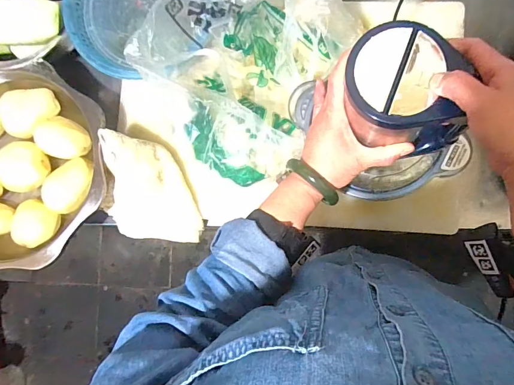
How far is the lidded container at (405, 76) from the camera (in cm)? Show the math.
Edges: (412, 21), (413, 155)
Actual size ≈ 14.0 cm
Apparent size = √((413 - 412)² + (155 - 21)²) = 134 px
Focal length ≈ 360 px
Distance from the camera = focal length · actual size / apparent size = 360 · 14.0 / 134 = 37.6 cm
